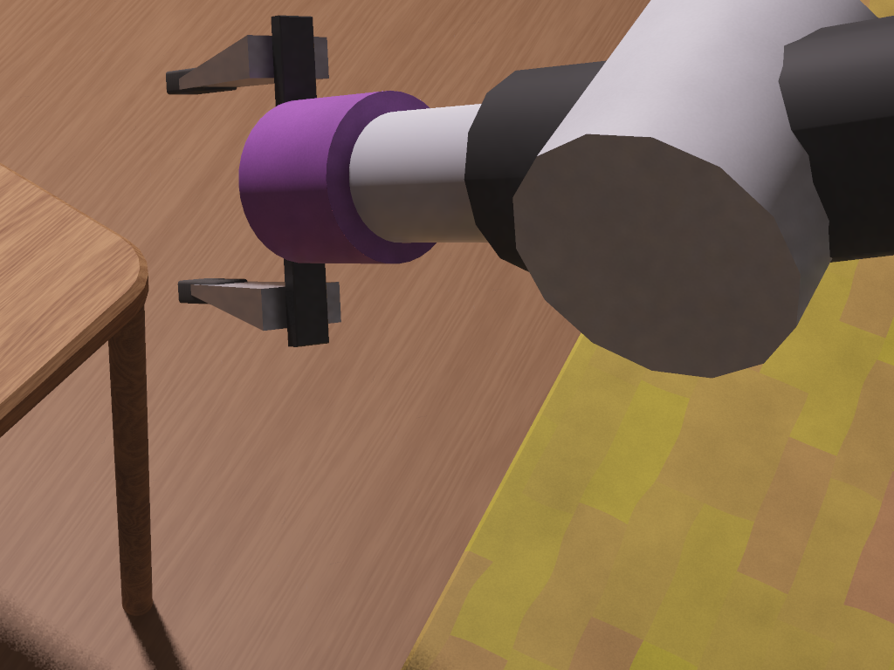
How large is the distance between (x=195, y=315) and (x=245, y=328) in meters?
0.056

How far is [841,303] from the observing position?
2.784 feet

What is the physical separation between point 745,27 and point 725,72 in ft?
0.068

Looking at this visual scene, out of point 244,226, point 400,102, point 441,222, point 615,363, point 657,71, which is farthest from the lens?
point 244,226

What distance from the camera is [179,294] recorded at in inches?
27.54

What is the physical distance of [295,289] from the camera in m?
0.644

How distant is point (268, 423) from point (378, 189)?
1.221 m

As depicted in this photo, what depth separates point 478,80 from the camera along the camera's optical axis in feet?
7.064

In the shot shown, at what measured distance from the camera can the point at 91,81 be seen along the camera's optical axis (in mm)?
2075

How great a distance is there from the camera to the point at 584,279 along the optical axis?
0.493m

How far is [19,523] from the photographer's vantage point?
5.497 ft

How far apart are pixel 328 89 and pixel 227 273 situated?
322 millimetres

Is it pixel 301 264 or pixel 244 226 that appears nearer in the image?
pixel 301 264

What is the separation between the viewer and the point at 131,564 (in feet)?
5.113

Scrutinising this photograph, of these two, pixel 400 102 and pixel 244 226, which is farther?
pixel 244 226

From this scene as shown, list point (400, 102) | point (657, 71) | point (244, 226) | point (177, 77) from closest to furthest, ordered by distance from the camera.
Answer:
point (657, 71) → point (400, 102) → point (177, 77) → point (244, 226)

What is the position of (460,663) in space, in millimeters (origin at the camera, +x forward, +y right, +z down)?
(699, 5, 130)

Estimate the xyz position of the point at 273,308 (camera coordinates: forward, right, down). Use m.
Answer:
(0.645, -0.063, -0.010)

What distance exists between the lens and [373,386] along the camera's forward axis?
1830 mm

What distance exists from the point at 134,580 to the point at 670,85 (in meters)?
1.200

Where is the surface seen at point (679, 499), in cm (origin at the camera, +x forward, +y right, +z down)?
(76.3, 10.1, 7.1)

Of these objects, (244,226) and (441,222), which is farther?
(244,226)
